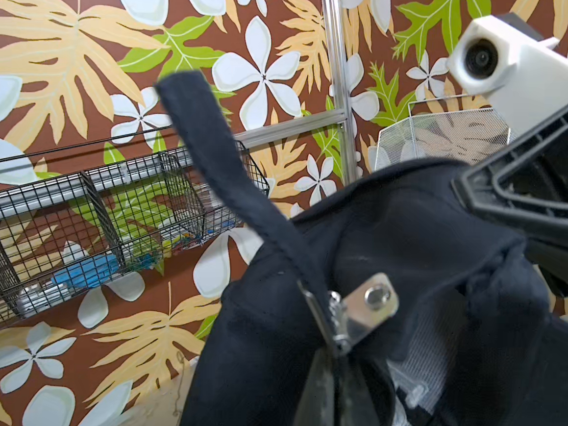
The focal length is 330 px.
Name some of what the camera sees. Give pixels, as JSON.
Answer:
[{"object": "strap", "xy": [224, 167]}]

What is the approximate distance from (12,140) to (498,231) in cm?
61.2

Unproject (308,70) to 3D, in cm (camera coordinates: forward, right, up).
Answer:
(78.2, 6.3, 32.8)

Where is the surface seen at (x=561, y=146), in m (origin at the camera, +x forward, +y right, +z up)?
(0.121, 0.118, 0.026)

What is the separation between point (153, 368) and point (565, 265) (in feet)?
2.410

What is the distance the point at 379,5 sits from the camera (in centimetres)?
67.6

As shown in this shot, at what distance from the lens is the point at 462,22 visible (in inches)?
21.29

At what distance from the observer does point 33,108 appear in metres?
0.518

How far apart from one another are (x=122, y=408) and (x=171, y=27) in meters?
0.647

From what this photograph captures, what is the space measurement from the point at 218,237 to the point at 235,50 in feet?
1.184

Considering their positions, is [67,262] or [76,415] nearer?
[67,262]

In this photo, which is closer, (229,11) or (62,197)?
(62,197)

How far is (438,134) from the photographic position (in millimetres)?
660

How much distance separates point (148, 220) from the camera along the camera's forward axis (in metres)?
0.642

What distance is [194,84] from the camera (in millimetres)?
70

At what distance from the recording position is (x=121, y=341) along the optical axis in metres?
0.665

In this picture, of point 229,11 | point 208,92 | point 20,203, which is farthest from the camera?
point 229,11

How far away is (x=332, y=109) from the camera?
85.0cm
